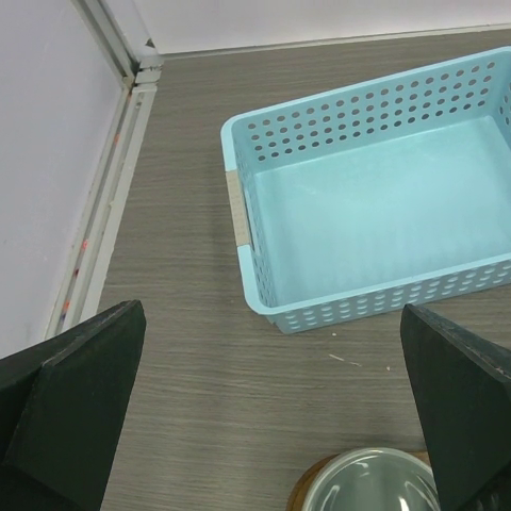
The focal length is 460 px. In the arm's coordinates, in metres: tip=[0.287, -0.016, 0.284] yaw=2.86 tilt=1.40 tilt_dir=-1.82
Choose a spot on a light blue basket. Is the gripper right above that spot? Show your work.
Light blue basket: pixel (406, 199)
Going straight down, the gripper lands at: (326, 438)
Gap right in the image ~ 0.093 m
Gap up in the image ~ 0.223 m
Image right, in the arm's axes = (cos(yaw), sin(yaw)) = (cos(2.86), sin(2.86)) = (-0.961, 0.278)
Image up, in the arm's axes = (-sin(yaw), cos(yaw)) = (-0.278, -0.961)
Move = gap right * image right + gap up * image up = 0.093 * (-0.961, 0.278) + 0.223 * (-0.278, -0.961) = (-0.151, -0.188) m
Target = tip + move = (0.287, -0.016) + (-0.151, -0.188) = (0.136, -0.204) m
Distance to move = sqrt((-0.151)**2 + (-0.188)**2) = 0.241 m
Lined up (within 0.02 m)? 0.241 >= 0.02, so no
